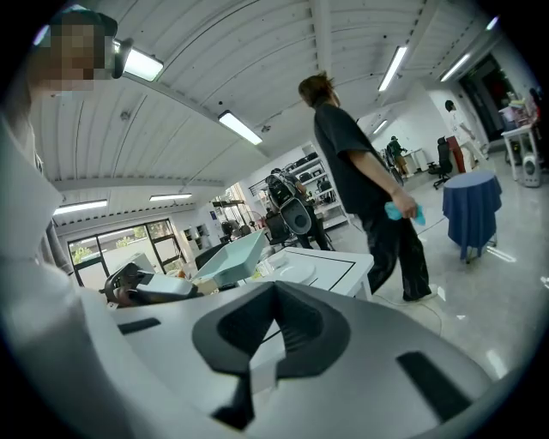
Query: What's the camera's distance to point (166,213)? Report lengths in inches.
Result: Its depth is about 152.4 inches.
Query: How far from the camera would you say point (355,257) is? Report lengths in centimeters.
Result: Estimated at 37.9 centimeters.
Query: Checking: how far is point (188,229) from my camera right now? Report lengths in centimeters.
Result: Somewhere near 406.6 centimeters.
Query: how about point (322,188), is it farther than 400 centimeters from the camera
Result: Nope.
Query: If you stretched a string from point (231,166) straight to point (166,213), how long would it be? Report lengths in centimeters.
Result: My estimate is 291.9 centimeters.
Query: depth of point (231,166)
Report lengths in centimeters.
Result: 360.5 centimeters or so.
